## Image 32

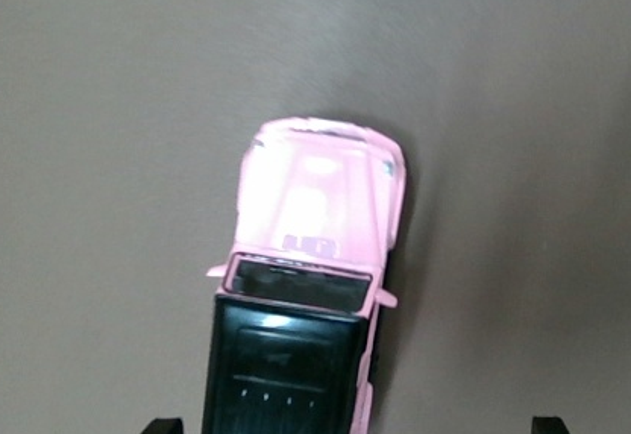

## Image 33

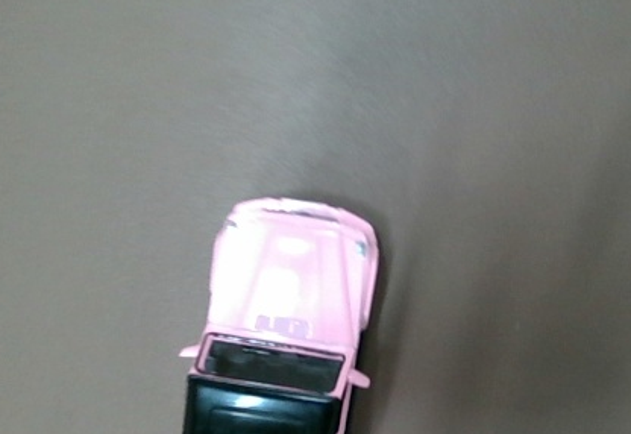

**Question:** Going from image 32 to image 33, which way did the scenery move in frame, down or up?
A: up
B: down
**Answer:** B

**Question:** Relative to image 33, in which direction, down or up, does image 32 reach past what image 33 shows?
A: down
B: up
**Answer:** A

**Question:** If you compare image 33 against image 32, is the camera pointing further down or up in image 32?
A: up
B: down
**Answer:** B

